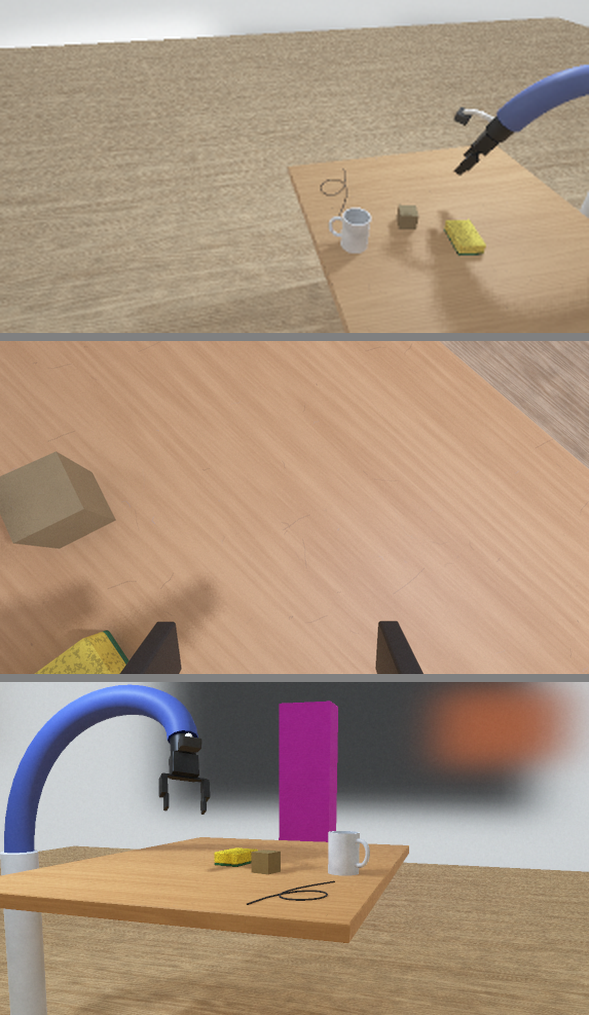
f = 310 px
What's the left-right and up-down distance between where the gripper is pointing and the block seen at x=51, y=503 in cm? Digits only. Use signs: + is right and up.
(-16.2, 3.2)

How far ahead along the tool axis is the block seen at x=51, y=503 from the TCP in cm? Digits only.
10.1

